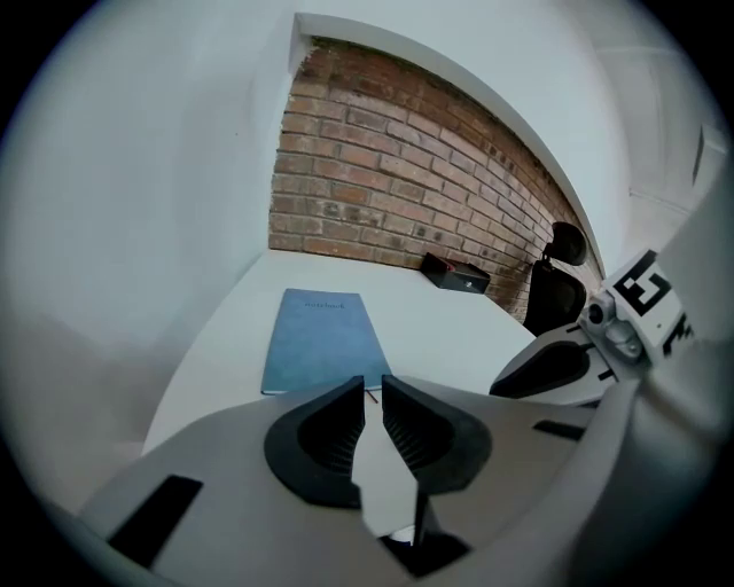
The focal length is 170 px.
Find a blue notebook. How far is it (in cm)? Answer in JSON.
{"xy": [321, 338], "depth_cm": 23.1}
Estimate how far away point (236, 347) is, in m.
0.18
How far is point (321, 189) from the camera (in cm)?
46.0
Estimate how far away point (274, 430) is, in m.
0.05
